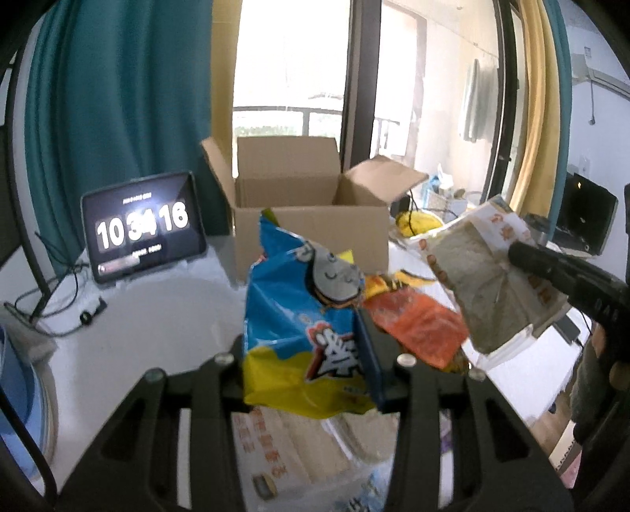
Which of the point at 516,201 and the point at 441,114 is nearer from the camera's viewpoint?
the point at 516,201

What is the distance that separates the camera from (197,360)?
255 millimetres

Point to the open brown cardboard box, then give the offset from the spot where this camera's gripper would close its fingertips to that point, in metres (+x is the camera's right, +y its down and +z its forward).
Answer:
[311, 215], offset (-0.001, -0.095, 0.235)

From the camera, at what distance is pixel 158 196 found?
38.7cm

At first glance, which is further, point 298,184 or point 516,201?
point 516,201

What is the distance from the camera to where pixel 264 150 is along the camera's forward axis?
548mm

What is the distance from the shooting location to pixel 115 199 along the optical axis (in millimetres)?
330

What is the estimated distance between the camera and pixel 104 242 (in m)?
0.32

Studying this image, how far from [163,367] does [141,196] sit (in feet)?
1.03

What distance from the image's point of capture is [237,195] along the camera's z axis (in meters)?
0.54

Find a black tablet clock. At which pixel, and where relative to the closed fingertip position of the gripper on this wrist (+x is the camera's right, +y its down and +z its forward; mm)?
(144,225), offset (-313, -89, 239)

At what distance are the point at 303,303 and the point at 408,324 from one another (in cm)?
22.8

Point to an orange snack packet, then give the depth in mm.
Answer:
(417,327), 269 mm

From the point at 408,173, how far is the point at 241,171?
0.38m

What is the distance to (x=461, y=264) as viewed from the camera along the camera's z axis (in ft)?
0.53

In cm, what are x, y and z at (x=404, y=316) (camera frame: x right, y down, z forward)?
(11.9, 7.9, 28.9)

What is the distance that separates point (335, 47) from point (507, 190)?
92.9cm

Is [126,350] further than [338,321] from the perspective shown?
Yes

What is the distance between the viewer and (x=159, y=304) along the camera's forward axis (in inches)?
12.76

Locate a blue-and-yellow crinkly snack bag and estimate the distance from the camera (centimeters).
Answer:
[303,327], 8.5 centimeters

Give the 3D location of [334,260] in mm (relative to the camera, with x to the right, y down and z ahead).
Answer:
(10, 3, 113)
